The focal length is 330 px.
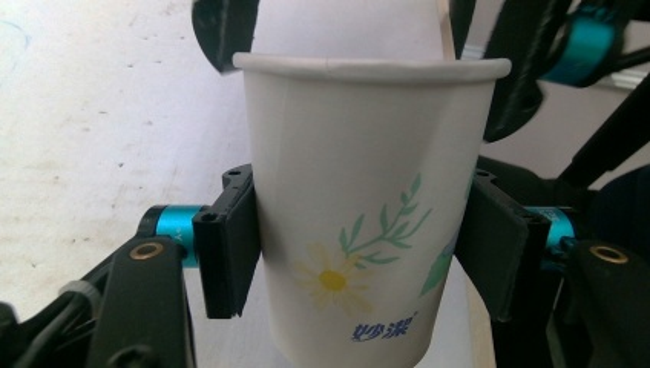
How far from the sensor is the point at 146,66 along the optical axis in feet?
0.766

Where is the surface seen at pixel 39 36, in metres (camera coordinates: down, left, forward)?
(-0.109, 0.212, 0.245)

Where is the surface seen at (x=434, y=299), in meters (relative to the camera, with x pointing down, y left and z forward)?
(0.031, -0.029, 0.088)

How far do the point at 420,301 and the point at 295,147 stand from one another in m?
0.050

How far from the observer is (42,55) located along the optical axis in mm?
235

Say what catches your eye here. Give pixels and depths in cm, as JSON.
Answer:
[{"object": "paper cup", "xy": [361, 190], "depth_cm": 6.3}]

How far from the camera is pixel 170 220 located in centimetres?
7.6

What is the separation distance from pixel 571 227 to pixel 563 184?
336 mm

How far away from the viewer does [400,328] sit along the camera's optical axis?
0.273 feet

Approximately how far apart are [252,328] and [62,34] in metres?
0.258

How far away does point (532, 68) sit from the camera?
0.259 ft

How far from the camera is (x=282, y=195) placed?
72 millimetres

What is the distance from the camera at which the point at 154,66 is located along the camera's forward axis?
234 millimetres

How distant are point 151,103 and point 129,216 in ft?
0.264

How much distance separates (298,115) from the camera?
6.2 cm

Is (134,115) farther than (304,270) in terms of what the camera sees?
Yes

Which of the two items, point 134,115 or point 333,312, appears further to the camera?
point 134,115
